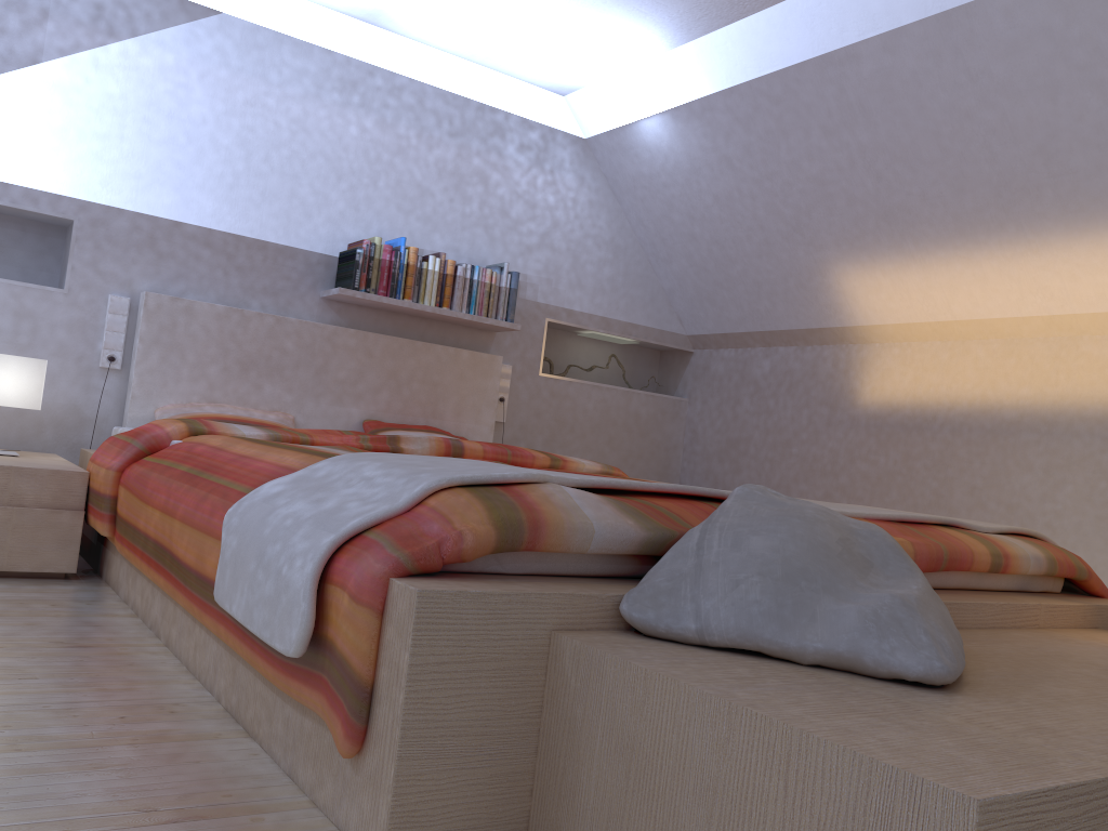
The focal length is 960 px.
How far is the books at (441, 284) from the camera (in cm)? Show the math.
Opposite edges: (439, 253), (439, 307)
Actual span ≈ 25.2 cm
Span in pixels = 307 - 253 = 54 px
Distance = focal length * actual span / span in pixels = 960 * 25.2 / 54 = 448.0 cm
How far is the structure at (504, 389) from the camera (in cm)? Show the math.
Opposite edges: (507, 364), (500, 422)
Actual span ≈ 29.3 cm
Span in pixels = sqrt((507 - 500)^2 + (422 - 364)^2) = 58 px
Distance = focal length * actual span / span in pixels = 960 * 29.3 / 58 = 485.0 cm
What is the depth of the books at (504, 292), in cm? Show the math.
Opposite edges: (502, 262), (512, 322)
Actual span ≈ 29.1 cm
Span in pixels = sqrt((512 - 502)^2 + (322 - 262)^2) = 61 px
Distance = focal length * actual span / span in pixels = 960 * 29.1 / 61 = 458.0 cm
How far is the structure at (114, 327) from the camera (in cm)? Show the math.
Opposite edges: (119, 296), (110, 368)
Actual span ≈ 29.0 cm
Span in pixels = sqrt((119 - 110)^2 + (368 - 296)^2) = 73 px
Distance = focal length * actual span / span in pixels = 960 * 29.0 / 73 = 381.4 cm
